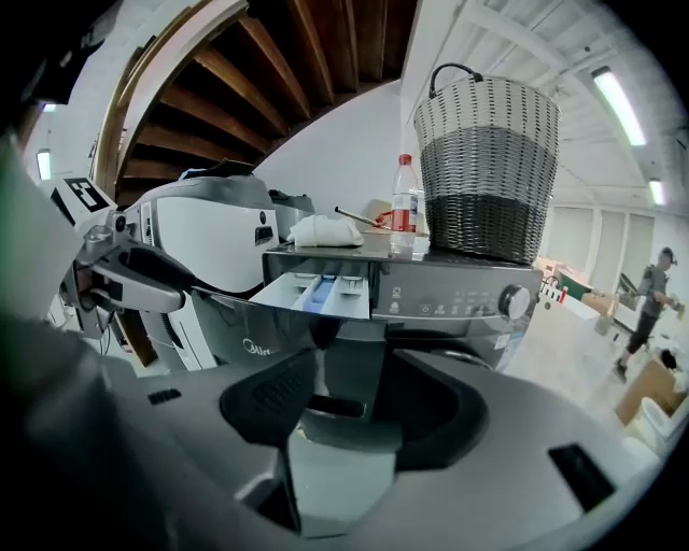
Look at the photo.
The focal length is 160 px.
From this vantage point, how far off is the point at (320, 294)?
Around 19.9 cm.
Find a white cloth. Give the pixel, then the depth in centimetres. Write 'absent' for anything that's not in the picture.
(323, 229), 30.8 cm
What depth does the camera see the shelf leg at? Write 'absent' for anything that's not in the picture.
absent
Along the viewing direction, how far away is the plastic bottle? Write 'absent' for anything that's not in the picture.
Roughly 35.0 cm from the viewpoint.
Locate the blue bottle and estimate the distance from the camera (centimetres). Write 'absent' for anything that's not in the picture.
absent
